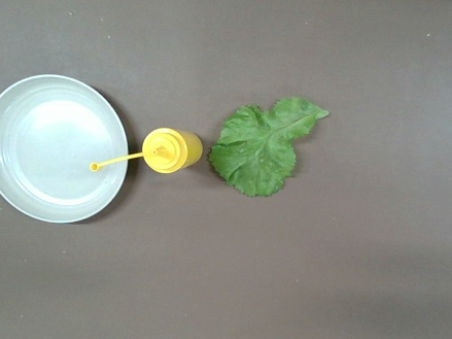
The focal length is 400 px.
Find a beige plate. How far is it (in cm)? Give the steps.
Position in the image: (56, 147)
Endpoints: (48, 222), (60, 75)
Span in the image = sqrt((60 - 48)^2 + (222 - 75)^2) = 147 px
Physical span ≈ 20.0 cm
Distance from the camera = focal length * physical span / span in the image = 400 * 20.0 / 147 = 54.4 cm
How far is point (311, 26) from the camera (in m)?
0.53
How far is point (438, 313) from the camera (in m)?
0.60
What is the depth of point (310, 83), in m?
0.55
